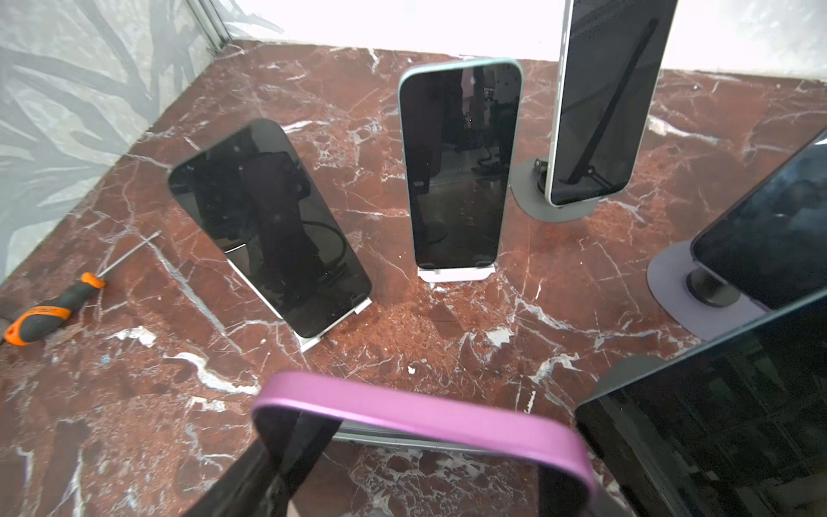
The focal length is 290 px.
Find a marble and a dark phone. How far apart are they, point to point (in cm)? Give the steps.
Marble: pixel (125, 399), depth: about 25.8 cm
Dark phone: pixel (245, 189), depth: about 17.9 cm
Offset across the image: about 21.7 cm
Depth offset = 25.8 - 17.9 = 7.9 cm
Straight-line distance = sqrt(offset across the image^2 + depth offset^2) = sqrt(21.7^2 + 7.9^2) = 23.1 cm
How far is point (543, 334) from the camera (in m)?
0.239
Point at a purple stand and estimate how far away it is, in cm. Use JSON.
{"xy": [704, 320], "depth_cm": 22.8}
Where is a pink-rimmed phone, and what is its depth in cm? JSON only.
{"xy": [386, 408], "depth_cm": 5.4}
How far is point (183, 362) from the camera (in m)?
0.266
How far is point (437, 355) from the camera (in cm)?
24.2
